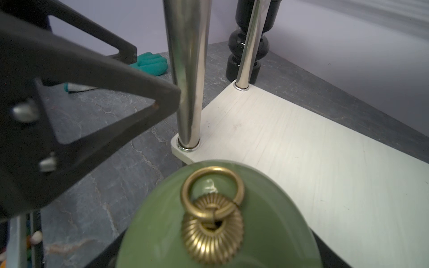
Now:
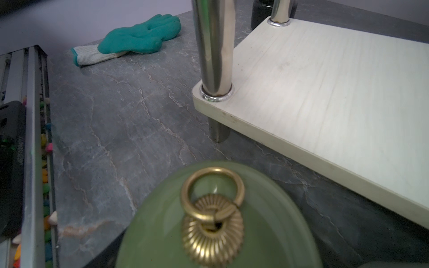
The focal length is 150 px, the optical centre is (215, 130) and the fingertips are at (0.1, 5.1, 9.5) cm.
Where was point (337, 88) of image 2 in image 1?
[267, 149]
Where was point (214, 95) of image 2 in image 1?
[186, 147]
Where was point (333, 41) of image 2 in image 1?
[273, 110]
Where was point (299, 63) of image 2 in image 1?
[247, 126]
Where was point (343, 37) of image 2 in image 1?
[280, 108]
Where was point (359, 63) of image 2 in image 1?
[285, 131]
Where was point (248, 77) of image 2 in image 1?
[212, 133]
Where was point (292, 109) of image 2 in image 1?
[237, 161]
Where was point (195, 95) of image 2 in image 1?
[173, 146]
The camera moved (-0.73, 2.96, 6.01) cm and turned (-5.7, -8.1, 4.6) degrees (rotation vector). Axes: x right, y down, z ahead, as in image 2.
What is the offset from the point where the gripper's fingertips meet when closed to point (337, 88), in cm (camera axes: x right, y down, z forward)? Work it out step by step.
In image 1: (267, 149)
Lens distortion: small
With the camera's turn undone = (267, 149) rotated by (5.7, 8.1, -4.6) degrees = (293, 129)
Parallax in x = 293 − 337 = -44 px
Pixels from centre = 293 − 215 = 78 px
Depth = (focal length × move right − pixels from centre × move ahead) ÷ parallax = (150 × (-0.73) − 78 × 6.01) ÷ (-44) = (-109.5 − 468.78) ÷ (-44) = -578.28 ÷ (-44) = 13.1 cm
Right of the camera ≈ 10.7 cm
Down from the camera ≈ -3.4 cm
Offset = (right, down, depth) − fingertips = (10.7, -3.4, 13.1) − (0.1, 5.1, 9.5) = (10.6, -8.5, 3.6) cm
Between the fingers? no
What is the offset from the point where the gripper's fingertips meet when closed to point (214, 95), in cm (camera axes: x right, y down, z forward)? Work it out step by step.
In image 1: (186, 147)
Lens distortion: small, but non-square pixels can throw off triangulation
Depth by eye ≈ 12.2 cm
Right of the camera ≈ -0.1 cm
Down from the camera ≈ -2.6 cm
Offset = (right, down, depth) − fingertips = (-0.1, -2.6, 12.2) − (0.1, 5.1, 9.5) = (-0.2, -7.7, 2.7) cm
Between the fingers? no
